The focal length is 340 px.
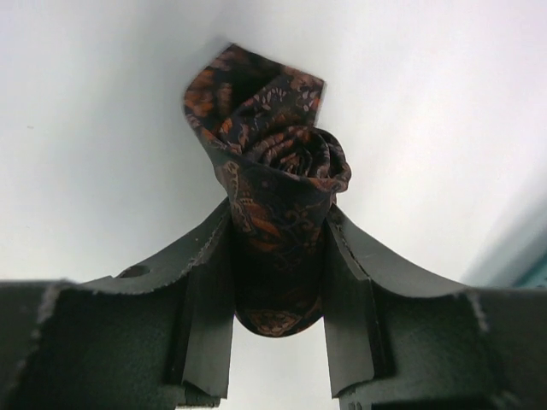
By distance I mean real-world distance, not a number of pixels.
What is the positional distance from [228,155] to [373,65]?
0.148 metres

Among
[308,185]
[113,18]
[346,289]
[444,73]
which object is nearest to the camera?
[346,289]

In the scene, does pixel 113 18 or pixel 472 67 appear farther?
pixel 472 67

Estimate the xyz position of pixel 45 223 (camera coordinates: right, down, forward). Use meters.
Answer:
(-0.108, 0.008, 0.159)

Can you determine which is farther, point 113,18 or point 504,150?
point 504,150

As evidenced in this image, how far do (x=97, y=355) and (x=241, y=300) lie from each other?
87mm

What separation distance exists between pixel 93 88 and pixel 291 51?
10.2 centimetres

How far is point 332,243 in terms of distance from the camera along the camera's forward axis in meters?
0.104

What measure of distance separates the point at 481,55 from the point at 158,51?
22.0 cm

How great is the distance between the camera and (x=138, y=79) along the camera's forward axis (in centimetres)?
16.3

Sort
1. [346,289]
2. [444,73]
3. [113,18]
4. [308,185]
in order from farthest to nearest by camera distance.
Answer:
[444,73] > [113,18] > [308,185] > [346,289]

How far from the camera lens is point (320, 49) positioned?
195 millimetres

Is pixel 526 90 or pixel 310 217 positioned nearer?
pixel 310 217

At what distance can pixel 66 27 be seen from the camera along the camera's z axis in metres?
0.148

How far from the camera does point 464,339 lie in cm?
3.5

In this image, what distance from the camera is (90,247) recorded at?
169 millimetres

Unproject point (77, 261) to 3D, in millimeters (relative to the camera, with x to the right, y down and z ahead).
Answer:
(-98, 27, 168)

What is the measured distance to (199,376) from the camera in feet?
0.249

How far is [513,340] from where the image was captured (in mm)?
32

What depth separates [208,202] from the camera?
0.614ft

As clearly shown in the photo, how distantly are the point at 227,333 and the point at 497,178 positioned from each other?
0.861 feet

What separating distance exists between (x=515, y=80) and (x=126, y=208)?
291mm

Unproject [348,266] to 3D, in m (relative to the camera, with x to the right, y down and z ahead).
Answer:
(0.017, 0.014, 0.080)
